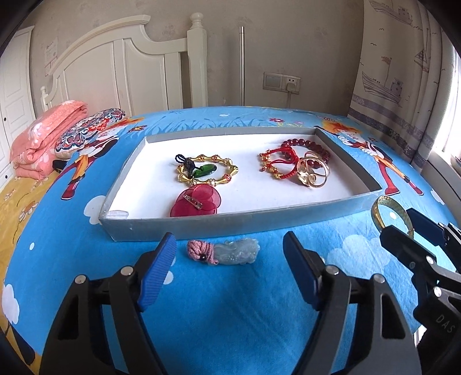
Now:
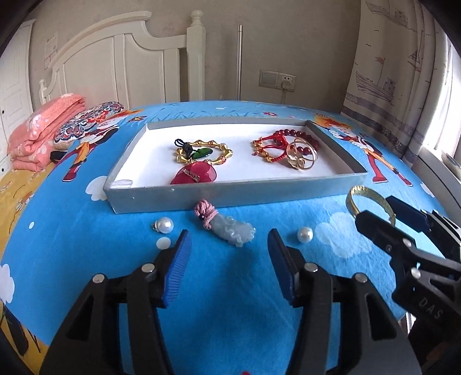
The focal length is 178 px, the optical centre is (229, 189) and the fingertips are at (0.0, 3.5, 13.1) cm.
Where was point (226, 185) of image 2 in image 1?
[231, 216]
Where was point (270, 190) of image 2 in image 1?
[279, 214]
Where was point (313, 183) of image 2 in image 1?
[327, 207]
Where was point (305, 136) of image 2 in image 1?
[315, 146]
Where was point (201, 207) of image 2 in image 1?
[201, 248]
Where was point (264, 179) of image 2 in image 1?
[273, 206]
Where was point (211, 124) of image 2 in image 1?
[214, 136]
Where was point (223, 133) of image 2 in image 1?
[228, 146]
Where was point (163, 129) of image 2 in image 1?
[163, 143]
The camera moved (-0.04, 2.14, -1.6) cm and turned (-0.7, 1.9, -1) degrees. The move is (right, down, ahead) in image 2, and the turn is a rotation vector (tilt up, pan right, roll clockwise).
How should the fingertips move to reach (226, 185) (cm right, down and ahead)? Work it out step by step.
Same point in image 1: (231, 216)
Lens distortion: small
Corrected for the turn = (231, 216) rotated by (0.7, -1.9, 1) degrees = (225, 214)
Shift in y = 214 - 185 = 29 px
Pixels from centre = 214 - 189 = 25 px
Depth = (focal length * move down - pixels from centre * move ahead) / shift = (178 * 2.14 - 25 * (-1.6)) / 29 = (380.92 - (-40)) / 29 = 420.92 / 29 = 14.5 cm
Right of the camera = (x - centre x) * depth / focal length = (226 - 229) * 14.5 / 178 = -0.2 cm
Down from the camera = (y - centre y) * depth / focal length = (185 - 189) * 14.5 / 178 = -0.3 cm
Offset = (right, down, depth) - fingertips = (-0.2, -0.3, 14.5) - (0.0, 3.5, 13.1) = (-0.2, -3.8, 1.4) cm
Would closing now pinch that exact spot? no
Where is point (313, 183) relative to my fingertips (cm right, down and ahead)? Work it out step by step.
Same point in image 1: (327, 207)
Lens distortion: too large to triangulate
Estimated depth: about 16.1 cm
Right of the camera: about 8.2 cm
Down from the camera: about -0.7 cm
Offset = (right, down, depth) - fingertips = (8.2, -0.7, 16.1) - (0.0, 3.5, 13.1) = (8.2, -4.2, 3.0) cm
Would closing now pinch that exact spot? no
